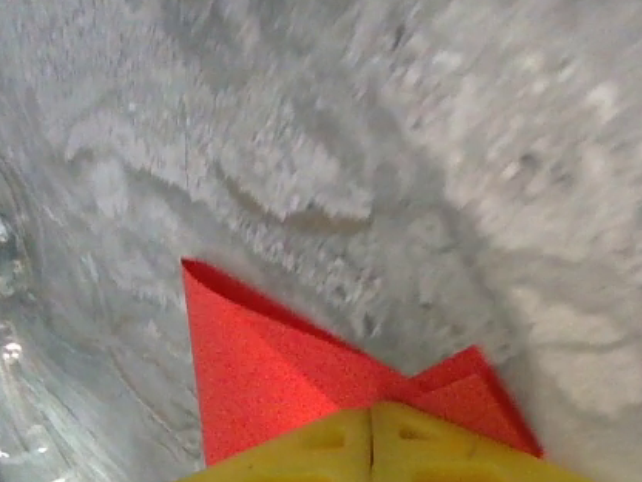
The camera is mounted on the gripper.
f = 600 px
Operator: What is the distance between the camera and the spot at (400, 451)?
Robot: 3.0 in from the camera.
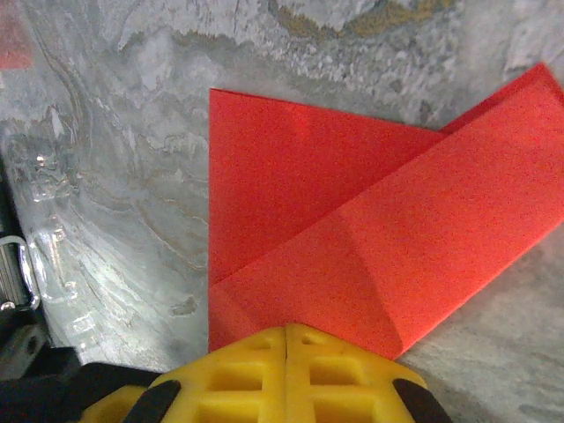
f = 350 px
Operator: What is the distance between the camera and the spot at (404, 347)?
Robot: 2.7 in from the camera.
